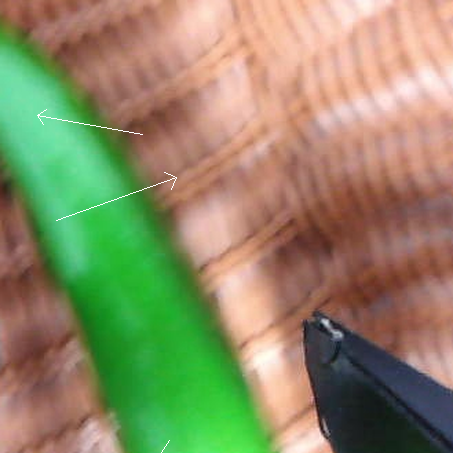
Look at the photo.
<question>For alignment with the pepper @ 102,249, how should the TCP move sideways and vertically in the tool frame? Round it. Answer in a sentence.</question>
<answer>Aiming the tool tip at the pepper @ 102,249 without moving forward requires 0.01 m left and 0.02 m up.</answer>
